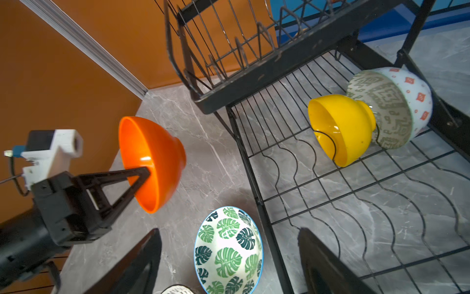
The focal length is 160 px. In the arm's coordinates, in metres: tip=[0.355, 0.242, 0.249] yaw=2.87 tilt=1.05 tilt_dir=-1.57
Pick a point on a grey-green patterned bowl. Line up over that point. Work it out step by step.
Grey-green patterned bowl: pixel (391, 106)
Going straight down, the gripper lands at: (289, 244)
Offset right in the picture ≈ 0.196 m
Offset up in the picture ≈ 0.183 m
Picture right, in the arm's axes = (cos(yaw), sin(yaw)) = (cos(2.87), sin(2.87)) = (-0.963, 0.268)
Picture up, in the arm's axes = (-sin(yaw), cos(yaw)) = (-0.268, -0.963)
Move = offset right * picture right + offset up * picture up = 0.196 * (-0.963, 0.268) + 0.183 * (-0.268, -0.963) = (-0.238, -0.124) m
Target = tip + move = (0.355, 0.242) + (-0.238, -0.124) = (0.117, 0.118) m
Distance to move = sqrt((-0.238)^2 + (-0.124)^2) = 0.268 m
Lined up before moving (within 0.02 m)? 0.268 >= 0.02, so no
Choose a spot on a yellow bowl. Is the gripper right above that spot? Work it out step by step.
Yellow bowl: pixel (340, 127)
Going straight down, the gripper lands at: (289, 244)
Offset right in the picture ≈ 0.100 m
Offset up in the picture ≈ 0.123 m
Picture right, in the arm's axes = (cos(yaw), sin(yaw)) = (cos(2.87), sin(2.87)) = (-0.963, 0.268)
Picture up, in the arm's axes = (-sin(yaw), cos(yaw)) = (-0.268, -0.963)
Move = offset right * picture right + offset up * picture up = 0.100 * (-0.963, 0.268) + 0.123 * (-0.268, -0.963) = (-0.129, -0.092) m
Target = tip + move = (0.355, 0.242) + (-0.129, -0.092) = (0.226, 0.150) m
Distance to move = sqrt((-0.129)^2 + (-0.092)^2) = 0.158 m
Lined up (within 0.02 m)? 0.158 >= 0.02, so no
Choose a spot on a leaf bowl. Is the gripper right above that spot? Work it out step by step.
Leaf bowl: pixel (228, 249)
Going straight down, the gripper lands at: (289, 244)
Offset right in the picture ≈ -0.108 m
Offset up in the picture ≈ -0.007 m
Picture right, in the arm's axes = (cos(yaw), sin(yaw)) = (cos(2.87), sin(2.87)) = (-0.963, 0.268)
Picture up, in the arm's axes = (-sin(yaw), cos(yaw)) = (-0.268, -0.963)
Move = offset right * picture right + offset up * picture up = -0.108 * (-0.963, 0.268) + (-0.007) * (-0.268, -0.963) = (0.106, -0.022) m
Target = tip + move = (0.355, 0.242) + (0.106, -0.022) = (0.461, 0.220) m
Distance to move = sqrt(0.106^2 + (-0.022)^2) = 0.108 m
Lined up (within 0.02 m)? 0.108 >= 0.02, so no
